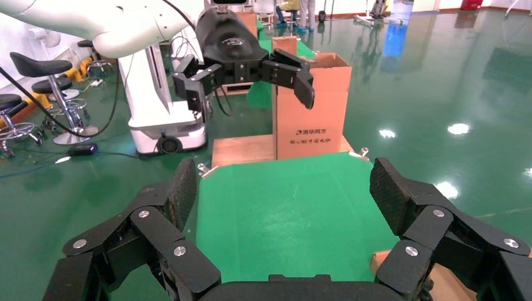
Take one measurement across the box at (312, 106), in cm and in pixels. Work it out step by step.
Real span ≈ 44.9 cm
Edge pixels: (272, 106), (345, 106)
Span in the image = 345 - 272 = 73 px
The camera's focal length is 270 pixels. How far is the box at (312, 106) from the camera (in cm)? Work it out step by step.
Distance = focal length * real span / span in the image = 270 * 44.9 / 73 = 166.1 cm
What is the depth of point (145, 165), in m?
2.372
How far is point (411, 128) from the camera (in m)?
2.472
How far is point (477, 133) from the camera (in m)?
2.372
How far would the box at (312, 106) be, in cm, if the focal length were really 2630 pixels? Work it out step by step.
Distance = focal length * real span / span in the image = 2630 * 44.9 / 73 = 1617.6 cm
